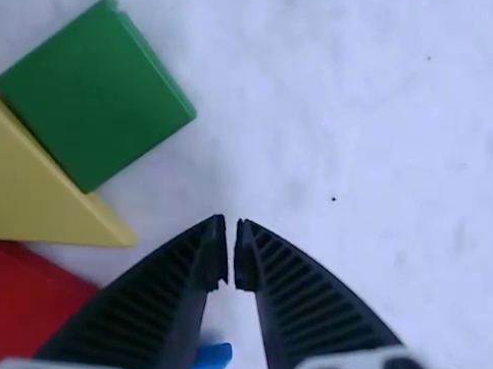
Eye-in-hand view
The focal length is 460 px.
To fit around the green square, the fingers should spread 36 millimetres.
The scene depth at the green square is 114 millimetres.
